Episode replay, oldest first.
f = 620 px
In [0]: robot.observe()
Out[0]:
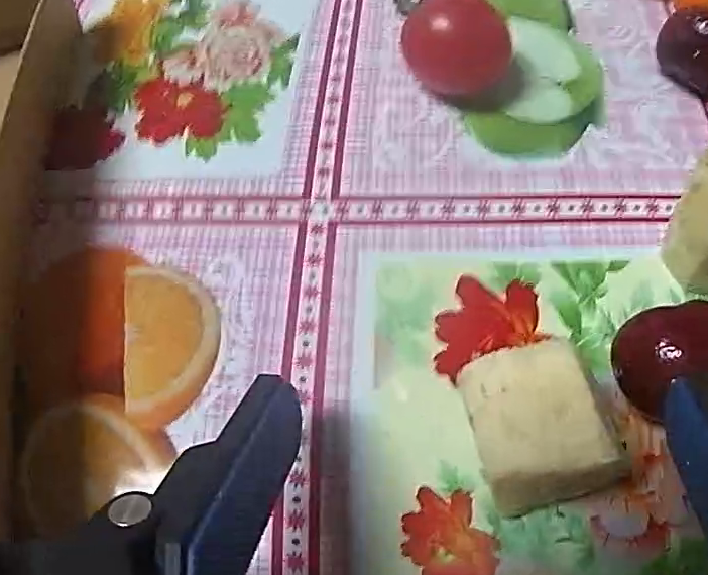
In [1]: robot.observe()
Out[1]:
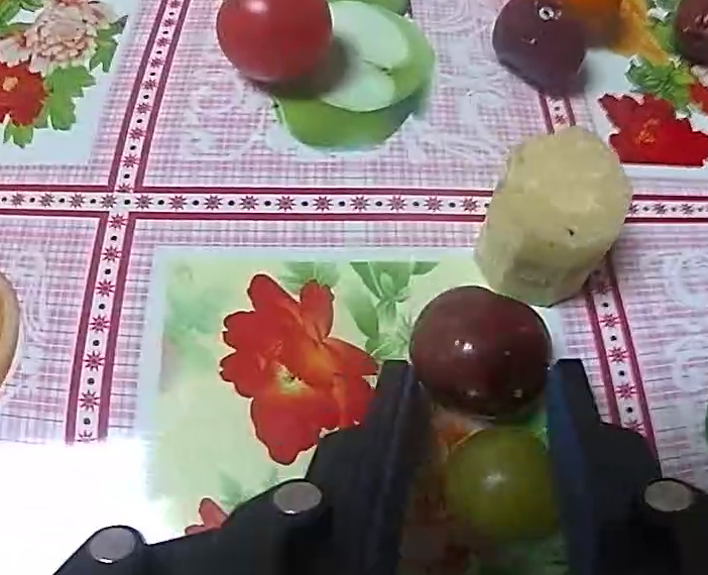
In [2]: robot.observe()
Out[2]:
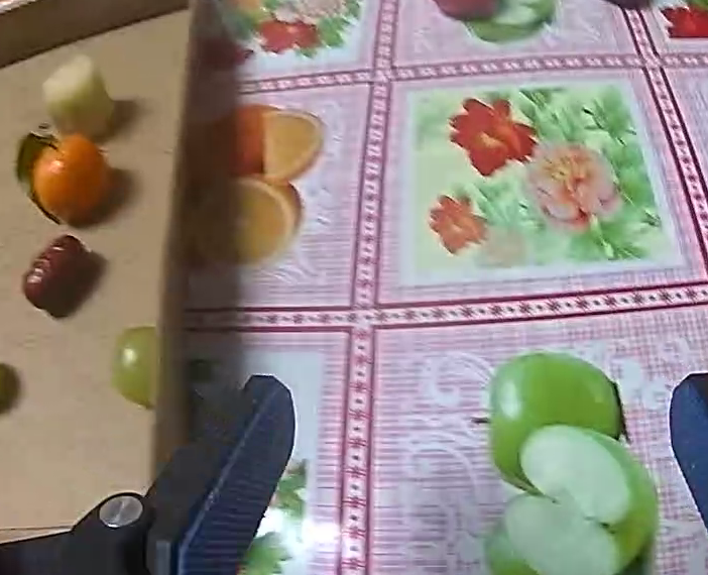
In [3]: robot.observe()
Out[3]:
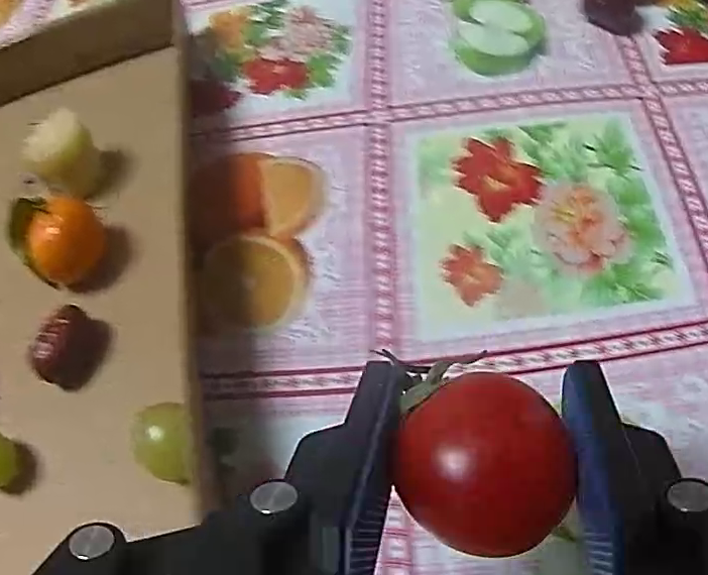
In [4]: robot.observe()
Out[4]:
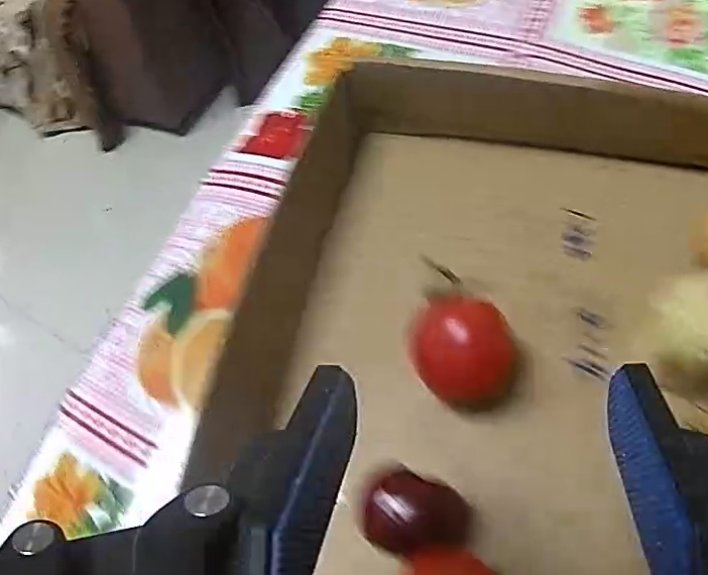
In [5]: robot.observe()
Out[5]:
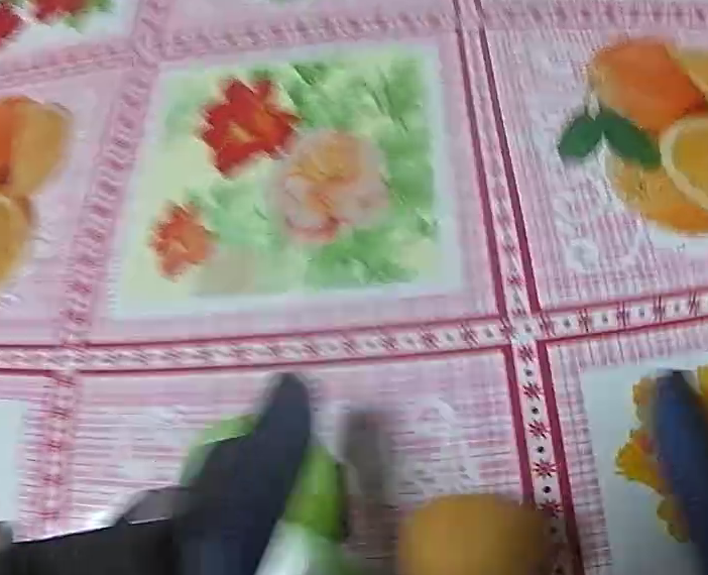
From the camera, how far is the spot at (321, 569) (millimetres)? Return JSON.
{"answer_mm": 125}
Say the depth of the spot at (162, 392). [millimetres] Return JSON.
{"answer_mm": 152}
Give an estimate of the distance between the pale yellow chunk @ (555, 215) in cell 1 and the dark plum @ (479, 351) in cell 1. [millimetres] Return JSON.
{"answer_mm": 32}
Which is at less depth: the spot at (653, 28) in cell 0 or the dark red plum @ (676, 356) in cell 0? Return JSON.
{"answer": "dark red plum @ (676, 356) in cell 0"}
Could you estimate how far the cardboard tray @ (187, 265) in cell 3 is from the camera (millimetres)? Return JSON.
{"answer_mm": 210}
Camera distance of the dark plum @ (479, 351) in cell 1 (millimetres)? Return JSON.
{"answer_mm": 119}
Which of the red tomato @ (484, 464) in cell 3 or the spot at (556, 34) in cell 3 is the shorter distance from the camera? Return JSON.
{"answer": "red tomato @ (484, 464) in cell 3"}
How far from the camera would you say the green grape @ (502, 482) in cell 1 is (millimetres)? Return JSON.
{"answer_mm": 111}
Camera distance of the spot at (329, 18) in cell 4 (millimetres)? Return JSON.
{"answer_mm": 325}
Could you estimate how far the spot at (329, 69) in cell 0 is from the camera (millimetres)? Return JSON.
{"answer_mm": 191}
